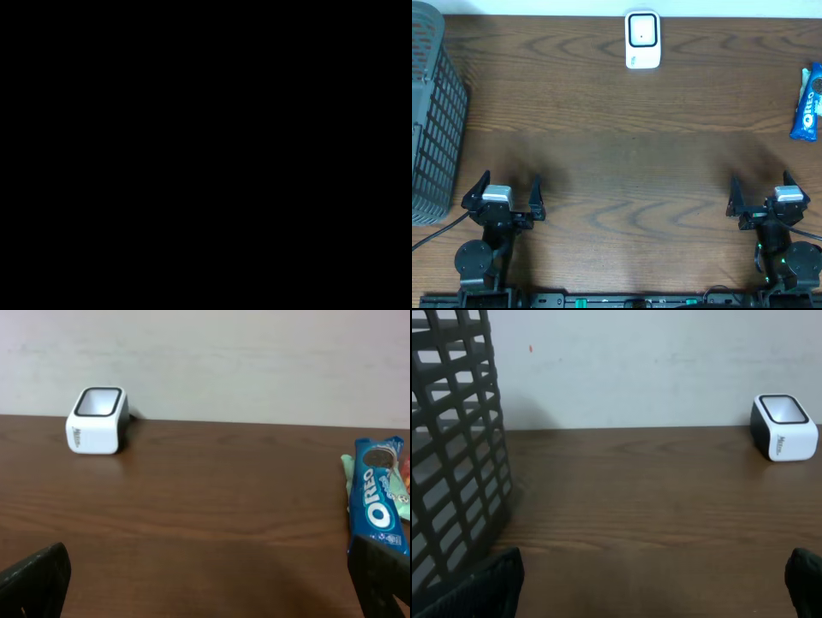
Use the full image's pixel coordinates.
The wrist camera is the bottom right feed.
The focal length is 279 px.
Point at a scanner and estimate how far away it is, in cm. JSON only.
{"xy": [784, 427], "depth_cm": 44.5}
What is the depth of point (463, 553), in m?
0.249
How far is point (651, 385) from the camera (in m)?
0.549
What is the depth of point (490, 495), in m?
0.291
